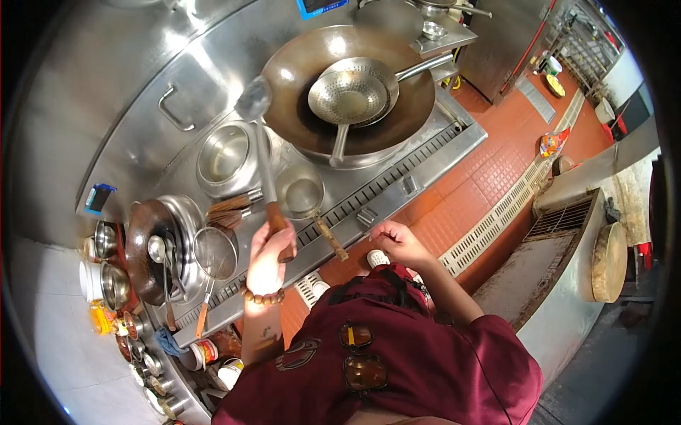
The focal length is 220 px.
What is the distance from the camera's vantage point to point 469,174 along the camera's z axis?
1426 millimetres

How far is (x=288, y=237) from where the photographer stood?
314mm

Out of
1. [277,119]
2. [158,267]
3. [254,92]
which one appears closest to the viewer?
[254,92]

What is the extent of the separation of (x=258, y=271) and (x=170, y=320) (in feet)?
1.880

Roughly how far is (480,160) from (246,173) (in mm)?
1676

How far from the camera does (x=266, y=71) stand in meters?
0.645

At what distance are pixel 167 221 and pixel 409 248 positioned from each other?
1003 millimetres

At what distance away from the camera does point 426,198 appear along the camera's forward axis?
1.407 m

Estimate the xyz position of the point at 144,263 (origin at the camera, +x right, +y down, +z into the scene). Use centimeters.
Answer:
(-97.3, 27.9, 77.8)

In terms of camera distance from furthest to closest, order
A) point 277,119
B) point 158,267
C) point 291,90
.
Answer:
point 158,267 > point 291,90 > point 277,119

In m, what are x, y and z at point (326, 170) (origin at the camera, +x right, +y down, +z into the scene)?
(-0.026, -0.146, 0.812)

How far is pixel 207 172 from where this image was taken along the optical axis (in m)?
0.852

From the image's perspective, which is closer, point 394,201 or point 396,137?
point 396,137

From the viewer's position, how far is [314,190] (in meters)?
0.760

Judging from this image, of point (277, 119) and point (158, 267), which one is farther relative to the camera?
point (158, 267)

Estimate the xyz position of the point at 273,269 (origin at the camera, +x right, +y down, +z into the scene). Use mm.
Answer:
(-90, 90, 312)

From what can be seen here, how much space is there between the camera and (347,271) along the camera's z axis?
1.434 meters

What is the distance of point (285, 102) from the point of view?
0.677 metres

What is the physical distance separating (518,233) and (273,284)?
187.5cm

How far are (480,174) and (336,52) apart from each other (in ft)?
4.538

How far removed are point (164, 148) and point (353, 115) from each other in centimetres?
98.4

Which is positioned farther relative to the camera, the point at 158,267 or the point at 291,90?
the point at 158,267

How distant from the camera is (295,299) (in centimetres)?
144.1
